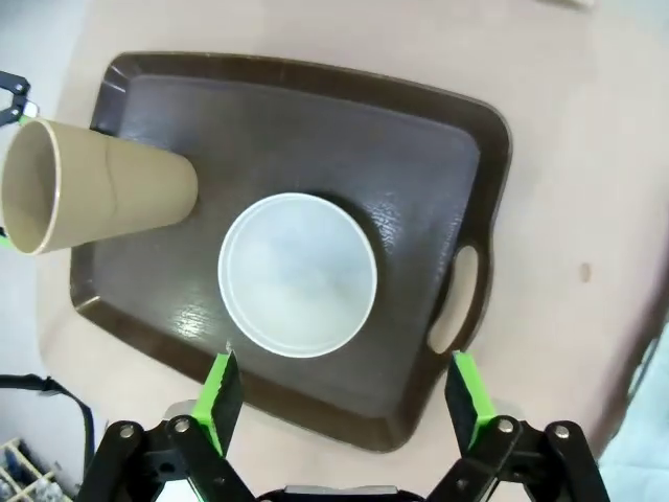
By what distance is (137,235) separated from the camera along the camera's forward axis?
0.347 m

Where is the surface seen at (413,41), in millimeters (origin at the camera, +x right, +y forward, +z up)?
(59, 265, 174)

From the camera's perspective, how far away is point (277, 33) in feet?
0.949

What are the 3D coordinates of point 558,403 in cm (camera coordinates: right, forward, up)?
(19.2, 27.8, -12.6)

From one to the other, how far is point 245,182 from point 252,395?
18.8 centimetres

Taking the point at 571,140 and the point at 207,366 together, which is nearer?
the point at 571,140

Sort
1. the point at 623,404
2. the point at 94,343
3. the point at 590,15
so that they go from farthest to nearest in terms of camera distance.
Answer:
1. the point at 94,343
2. the point at 623,404
3. the point at 590,15

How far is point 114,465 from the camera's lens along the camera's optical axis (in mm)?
75

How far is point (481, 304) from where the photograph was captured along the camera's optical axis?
24.8 cm

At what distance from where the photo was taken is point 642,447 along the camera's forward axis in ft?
0.818

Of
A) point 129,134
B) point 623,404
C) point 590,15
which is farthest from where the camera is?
point 129,134

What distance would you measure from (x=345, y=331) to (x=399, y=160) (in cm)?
13.3

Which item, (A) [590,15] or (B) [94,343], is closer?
(A) [590,15]

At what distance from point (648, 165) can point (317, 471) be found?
41.7 cm

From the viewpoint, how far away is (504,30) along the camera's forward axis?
0.808 ft

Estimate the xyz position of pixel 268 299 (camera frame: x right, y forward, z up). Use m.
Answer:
(-0.055, 0.289, -0.031)

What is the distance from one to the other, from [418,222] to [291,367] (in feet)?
0.549

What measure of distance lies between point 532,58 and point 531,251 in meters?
0.156

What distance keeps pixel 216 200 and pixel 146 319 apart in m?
0.154

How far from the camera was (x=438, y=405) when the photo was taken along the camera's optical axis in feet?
0.997

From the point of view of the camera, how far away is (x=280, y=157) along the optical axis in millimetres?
301

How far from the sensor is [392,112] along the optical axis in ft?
0.905

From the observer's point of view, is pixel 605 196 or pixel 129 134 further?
pixel 129 134
